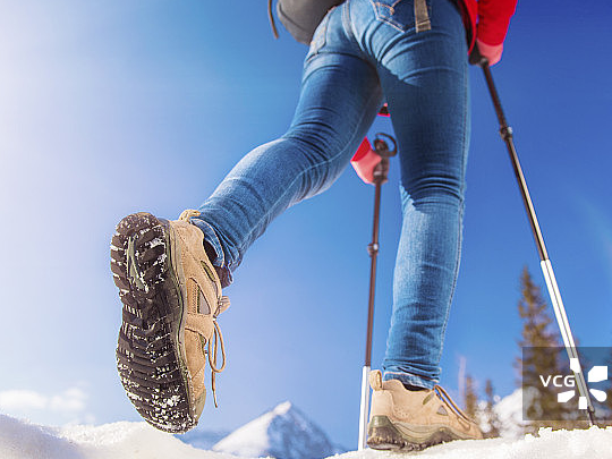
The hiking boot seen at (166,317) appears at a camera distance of 716 mm.
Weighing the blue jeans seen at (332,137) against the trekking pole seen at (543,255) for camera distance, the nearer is the blue jeans.
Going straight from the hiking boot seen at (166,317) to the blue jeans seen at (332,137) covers 480 mm.
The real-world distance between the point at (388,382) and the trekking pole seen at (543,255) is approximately 764 mm.
